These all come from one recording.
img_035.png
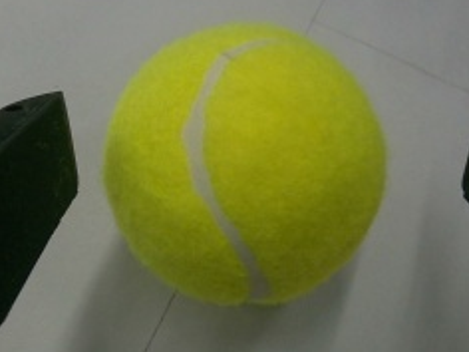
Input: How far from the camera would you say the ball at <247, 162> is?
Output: ~0.075 metres.
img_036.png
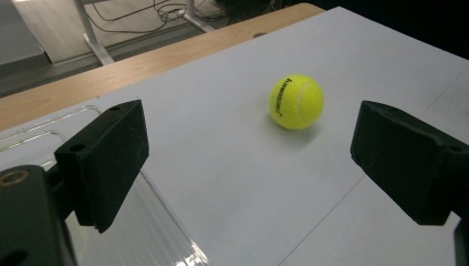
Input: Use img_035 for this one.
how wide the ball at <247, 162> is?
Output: ~0.058 metres.
